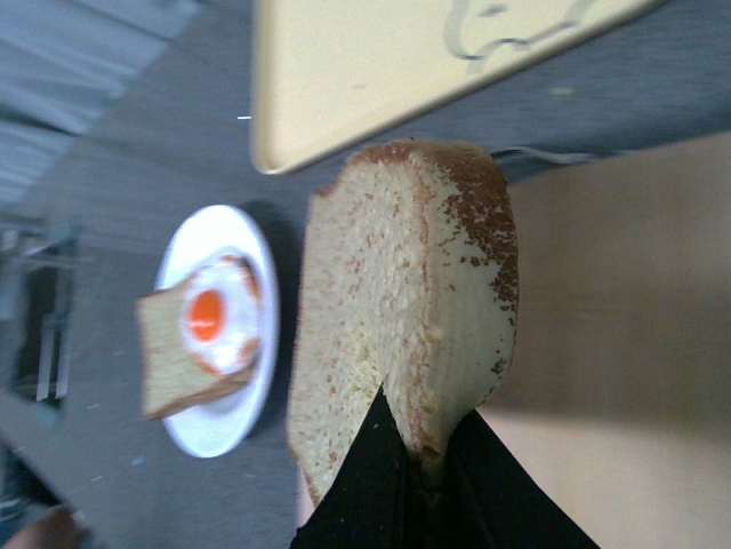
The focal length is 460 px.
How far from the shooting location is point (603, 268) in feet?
0.538

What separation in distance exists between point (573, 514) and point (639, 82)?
0.557 feet

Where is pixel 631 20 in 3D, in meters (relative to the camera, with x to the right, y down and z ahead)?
(0.110, -0.108, 0.187)

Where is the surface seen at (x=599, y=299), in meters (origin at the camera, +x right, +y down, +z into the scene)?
(0.084, 0.007, 0.163)

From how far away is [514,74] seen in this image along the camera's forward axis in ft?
0.734

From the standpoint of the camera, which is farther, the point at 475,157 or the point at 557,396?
the point at 557,396

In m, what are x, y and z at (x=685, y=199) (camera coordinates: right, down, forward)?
(0.108, -0.027, 0.153)

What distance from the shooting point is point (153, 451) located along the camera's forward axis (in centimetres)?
49.3

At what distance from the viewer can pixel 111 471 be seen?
581 mm

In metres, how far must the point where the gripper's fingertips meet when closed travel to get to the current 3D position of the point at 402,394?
0.024

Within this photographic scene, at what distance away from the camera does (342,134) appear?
0.309 metres

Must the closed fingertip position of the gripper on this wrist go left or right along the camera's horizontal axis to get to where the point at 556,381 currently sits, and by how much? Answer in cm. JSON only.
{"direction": "right", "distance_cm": 6.3}

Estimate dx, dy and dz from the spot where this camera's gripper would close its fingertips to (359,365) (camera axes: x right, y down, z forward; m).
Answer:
(-0.010, 0.000, 0.019)

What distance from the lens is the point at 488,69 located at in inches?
8.78

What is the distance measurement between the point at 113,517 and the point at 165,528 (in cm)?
15.6

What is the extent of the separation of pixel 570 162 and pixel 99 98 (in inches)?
29.97

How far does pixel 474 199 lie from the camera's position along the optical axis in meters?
0.076

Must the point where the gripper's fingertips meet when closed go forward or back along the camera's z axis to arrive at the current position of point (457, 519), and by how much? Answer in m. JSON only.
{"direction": "back", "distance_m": 0.031}

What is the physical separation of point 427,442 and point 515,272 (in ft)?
0.101

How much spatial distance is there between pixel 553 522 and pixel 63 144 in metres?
1.100

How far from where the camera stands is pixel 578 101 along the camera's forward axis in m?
0.200

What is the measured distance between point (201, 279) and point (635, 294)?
0.317m

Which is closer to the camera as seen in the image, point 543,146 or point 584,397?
point 584,397

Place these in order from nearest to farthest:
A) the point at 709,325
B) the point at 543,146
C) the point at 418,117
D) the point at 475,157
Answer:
the point at 475,157
the point at 709,325
the point at 543,146
the point at 418,117

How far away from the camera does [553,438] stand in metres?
0.169

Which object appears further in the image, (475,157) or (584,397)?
(584,397)

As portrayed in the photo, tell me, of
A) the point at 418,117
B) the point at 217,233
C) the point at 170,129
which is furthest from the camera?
the point at 170,129
